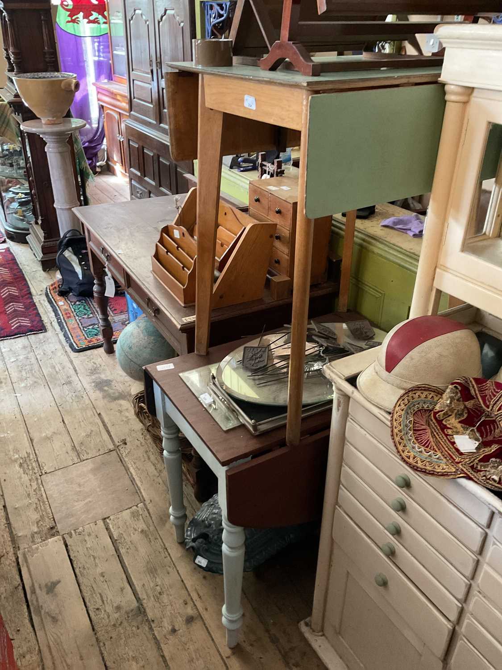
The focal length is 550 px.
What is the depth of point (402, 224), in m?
2.00
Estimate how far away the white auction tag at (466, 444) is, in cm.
106.4
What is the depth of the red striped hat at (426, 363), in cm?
119.1
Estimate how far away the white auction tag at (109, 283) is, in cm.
285.9
